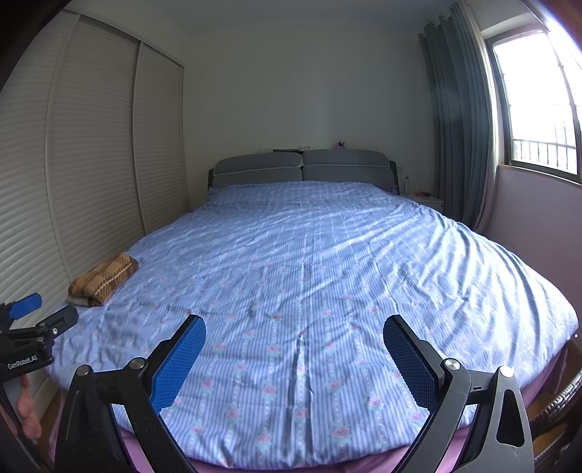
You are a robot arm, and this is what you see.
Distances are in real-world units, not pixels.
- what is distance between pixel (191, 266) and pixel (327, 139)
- 208.8 cm
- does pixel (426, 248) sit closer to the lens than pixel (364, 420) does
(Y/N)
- N
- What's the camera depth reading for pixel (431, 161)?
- 213.7 cm
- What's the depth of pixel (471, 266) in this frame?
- 53.3 cm
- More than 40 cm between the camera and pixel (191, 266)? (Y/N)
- Y
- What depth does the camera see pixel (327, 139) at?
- 218.4 cm
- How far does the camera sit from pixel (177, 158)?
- 215.4 cm
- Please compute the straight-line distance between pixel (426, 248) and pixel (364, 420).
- 62.9 cm
